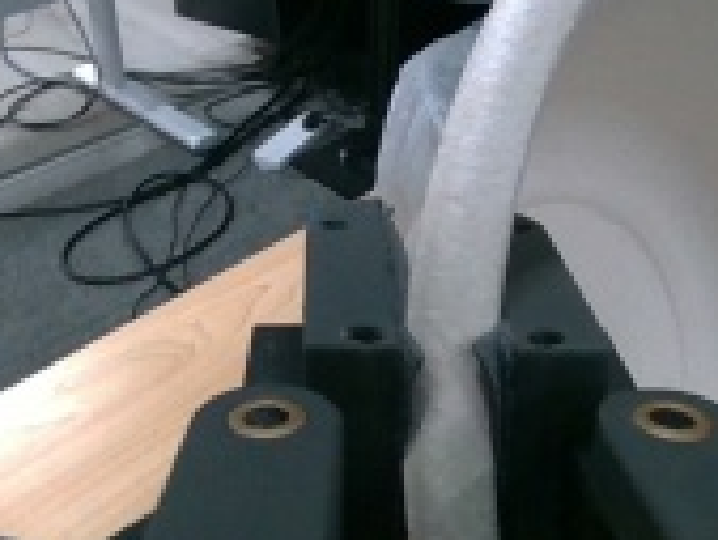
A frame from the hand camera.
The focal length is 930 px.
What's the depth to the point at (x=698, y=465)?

I'd estimate 7.0 cm.

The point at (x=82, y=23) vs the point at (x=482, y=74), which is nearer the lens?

The point at (x=482, y=74), it seems.

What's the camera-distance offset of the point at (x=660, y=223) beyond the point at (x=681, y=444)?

12.1 cm behind.

